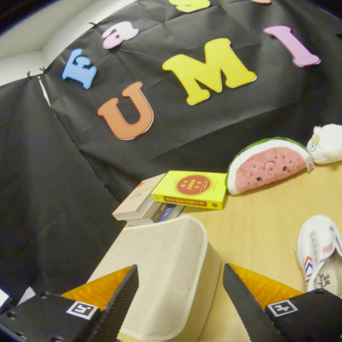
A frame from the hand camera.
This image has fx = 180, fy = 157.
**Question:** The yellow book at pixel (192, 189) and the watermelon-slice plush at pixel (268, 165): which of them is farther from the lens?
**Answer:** I'd go with the yellow book.

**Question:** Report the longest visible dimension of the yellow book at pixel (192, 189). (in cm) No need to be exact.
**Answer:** Best guess, 27 cm.

